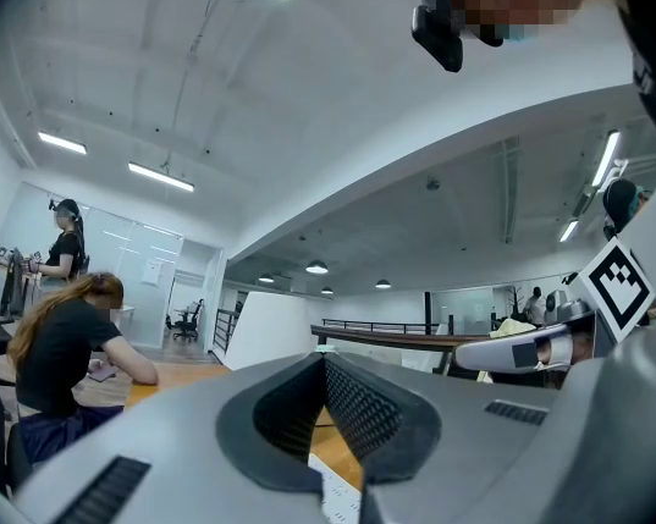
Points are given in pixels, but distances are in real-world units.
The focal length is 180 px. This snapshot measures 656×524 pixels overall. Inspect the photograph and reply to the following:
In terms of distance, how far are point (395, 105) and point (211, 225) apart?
3.983 meters

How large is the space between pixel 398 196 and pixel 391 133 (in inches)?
78.11

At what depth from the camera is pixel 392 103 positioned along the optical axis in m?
1.390

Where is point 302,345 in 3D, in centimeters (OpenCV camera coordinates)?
(-5.2, 17.0, 35.5)

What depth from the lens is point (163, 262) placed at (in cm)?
294.6

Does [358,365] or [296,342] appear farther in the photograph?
[296,342]

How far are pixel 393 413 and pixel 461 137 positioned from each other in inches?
57.15

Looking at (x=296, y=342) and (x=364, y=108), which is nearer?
(x=296, y=342)

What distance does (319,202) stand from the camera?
1.774m

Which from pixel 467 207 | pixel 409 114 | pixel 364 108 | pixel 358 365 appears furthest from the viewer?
pixel 467 207

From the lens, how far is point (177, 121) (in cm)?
203.0

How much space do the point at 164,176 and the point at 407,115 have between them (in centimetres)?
339.8

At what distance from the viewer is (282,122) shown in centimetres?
231.1

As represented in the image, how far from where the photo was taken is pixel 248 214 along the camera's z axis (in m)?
3.724

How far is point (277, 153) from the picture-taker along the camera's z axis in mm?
2842

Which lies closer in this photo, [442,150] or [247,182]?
[442,150]

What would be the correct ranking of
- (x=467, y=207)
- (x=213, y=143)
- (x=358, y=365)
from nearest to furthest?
(x=358, y=365) < (x=213, y=143) < (x=467, y=207)

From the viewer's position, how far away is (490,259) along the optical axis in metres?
4.179

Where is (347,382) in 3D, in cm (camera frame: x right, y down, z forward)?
(0.9, 5.8, 7.9)

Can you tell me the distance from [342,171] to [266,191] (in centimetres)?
206.8

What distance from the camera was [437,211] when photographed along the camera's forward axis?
337.4 centimetres

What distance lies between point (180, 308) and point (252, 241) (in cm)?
353.6

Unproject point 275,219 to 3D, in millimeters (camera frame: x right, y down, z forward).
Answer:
(-740, -605, 2503)
